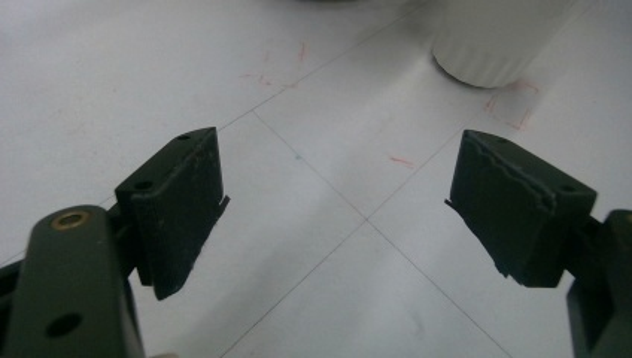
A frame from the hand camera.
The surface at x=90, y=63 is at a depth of 200 millimeters.
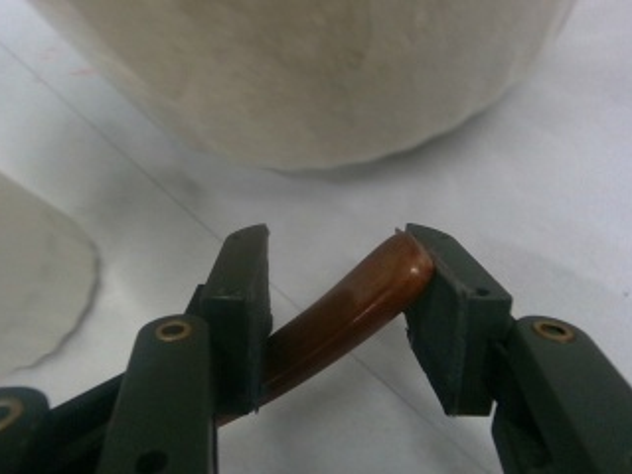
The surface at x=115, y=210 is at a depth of 173 millimeters.
